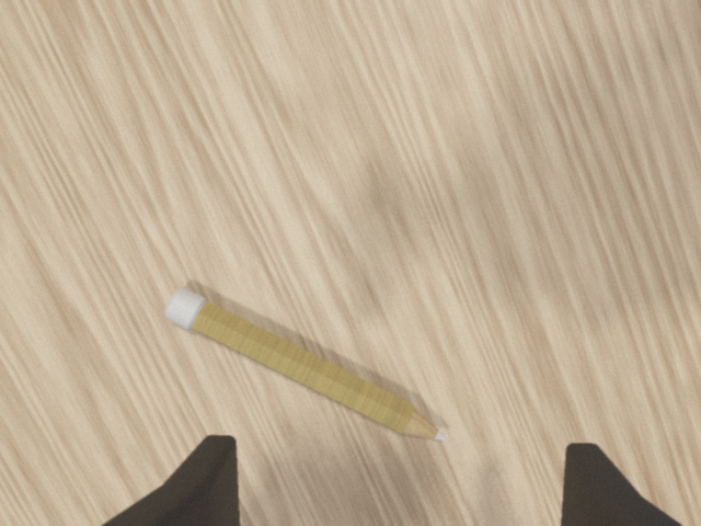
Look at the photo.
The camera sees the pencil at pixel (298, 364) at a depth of 0.187 meters.
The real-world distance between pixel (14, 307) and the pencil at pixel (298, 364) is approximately 0.096 meters.
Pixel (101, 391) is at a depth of 0.207 meters.
